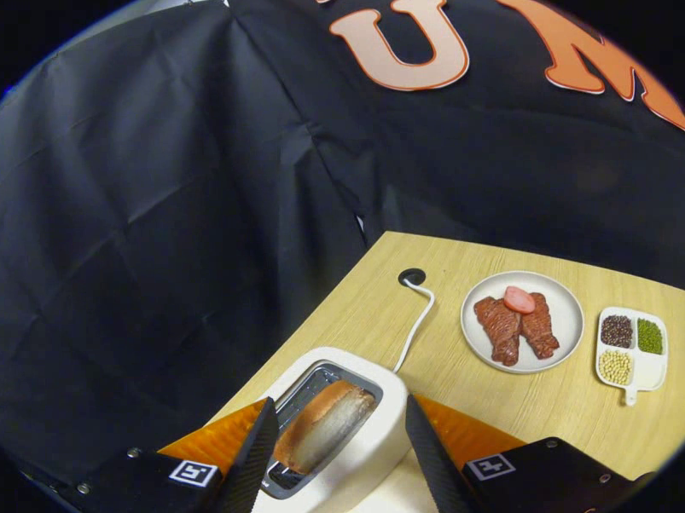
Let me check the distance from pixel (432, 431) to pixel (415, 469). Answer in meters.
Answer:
0.261 meters
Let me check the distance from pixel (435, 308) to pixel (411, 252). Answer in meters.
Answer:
0.196 meters
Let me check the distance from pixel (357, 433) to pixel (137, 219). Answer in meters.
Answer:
0.700 meters
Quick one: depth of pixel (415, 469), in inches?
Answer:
9.3 inches
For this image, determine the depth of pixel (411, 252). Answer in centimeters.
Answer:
61.8 centimeters
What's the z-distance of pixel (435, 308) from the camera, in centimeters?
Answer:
45.8 centimeters
